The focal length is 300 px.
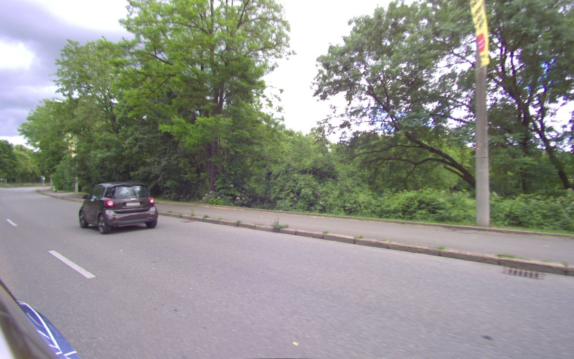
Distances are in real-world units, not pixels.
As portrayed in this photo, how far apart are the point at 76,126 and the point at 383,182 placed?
88.2 ft

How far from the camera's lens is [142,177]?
81.2 feet

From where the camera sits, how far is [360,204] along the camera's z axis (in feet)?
37.7

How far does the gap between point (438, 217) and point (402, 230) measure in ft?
8.43

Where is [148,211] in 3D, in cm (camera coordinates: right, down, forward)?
(-380, 90, 843)

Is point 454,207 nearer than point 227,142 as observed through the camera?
Yes

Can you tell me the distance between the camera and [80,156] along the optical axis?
32.9 m

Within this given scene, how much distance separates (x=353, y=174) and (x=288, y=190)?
328 centimetres

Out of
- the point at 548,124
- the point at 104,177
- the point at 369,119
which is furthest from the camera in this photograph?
the point at 104,177

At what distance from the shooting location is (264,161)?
17830 mm

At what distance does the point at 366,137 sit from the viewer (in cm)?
2345

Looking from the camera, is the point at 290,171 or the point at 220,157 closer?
the point at 290,171

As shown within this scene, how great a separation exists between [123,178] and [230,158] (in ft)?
42.6

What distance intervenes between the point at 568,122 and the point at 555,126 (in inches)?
156

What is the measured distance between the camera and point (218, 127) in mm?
13929

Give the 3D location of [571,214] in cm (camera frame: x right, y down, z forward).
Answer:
(738, 89, 762)

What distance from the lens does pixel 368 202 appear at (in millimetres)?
11468

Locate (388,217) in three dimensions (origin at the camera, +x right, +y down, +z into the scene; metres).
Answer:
(3.80, 1.37, 10.71)

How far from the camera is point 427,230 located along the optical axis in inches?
296

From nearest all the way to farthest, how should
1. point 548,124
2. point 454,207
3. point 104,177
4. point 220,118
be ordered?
point 454,207 → point 220,118 → point 548,124 → point 104,177

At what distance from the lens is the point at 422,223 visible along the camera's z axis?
8477 mm

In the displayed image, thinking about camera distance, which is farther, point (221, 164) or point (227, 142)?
point (227, 142)

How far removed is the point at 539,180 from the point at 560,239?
8.27 m
